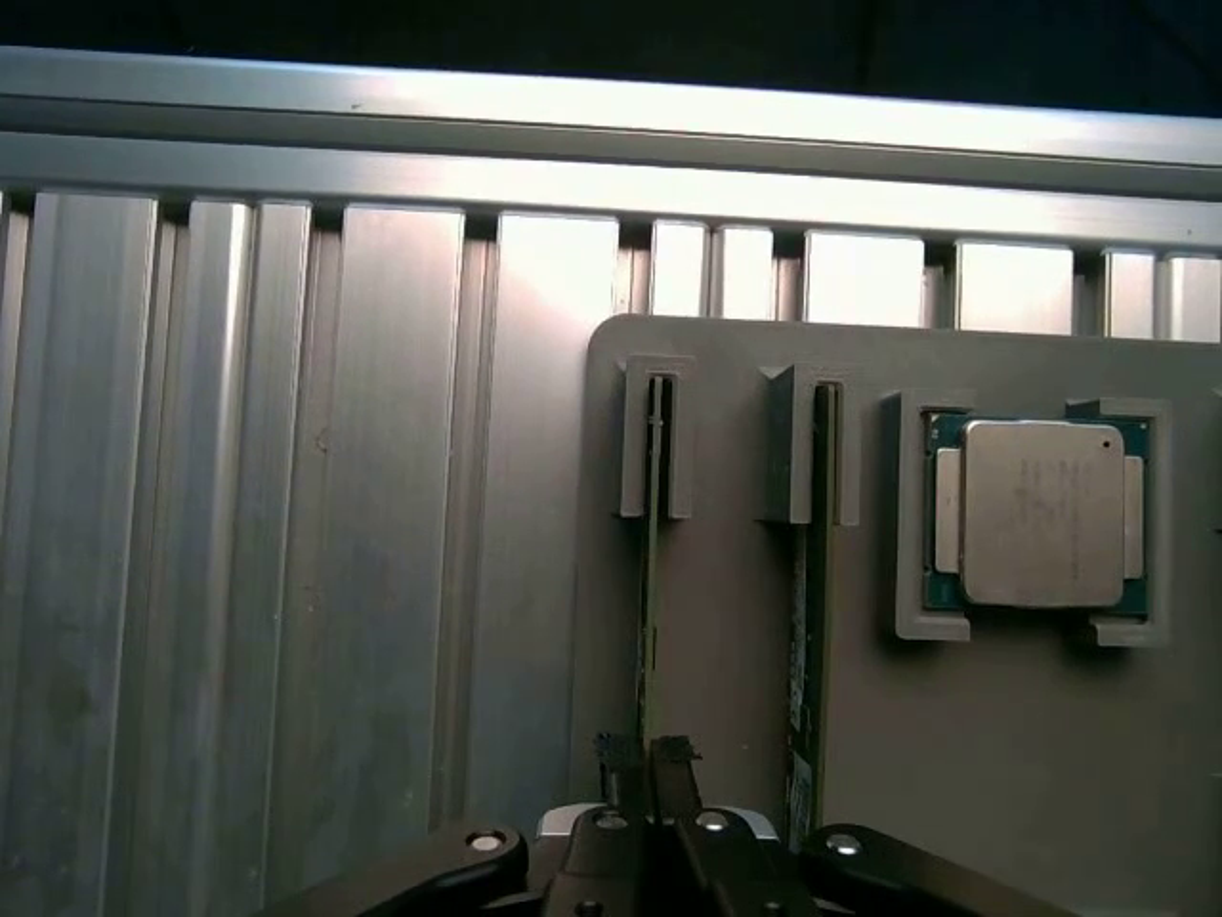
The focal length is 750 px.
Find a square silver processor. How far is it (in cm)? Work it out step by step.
Pixel: (1041, 478)
Edges: (1042, 423), (1042, 606)
Size in pixels = 606 − 423 = 183 px
Real size ≈ 4.2 cm
Distance from the camera = focal length × real size / size in pixels = 750 × 4.2 / 183 = 17.2 cm
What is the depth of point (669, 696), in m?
0.181
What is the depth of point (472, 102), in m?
0.195
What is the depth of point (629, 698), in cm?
18.4
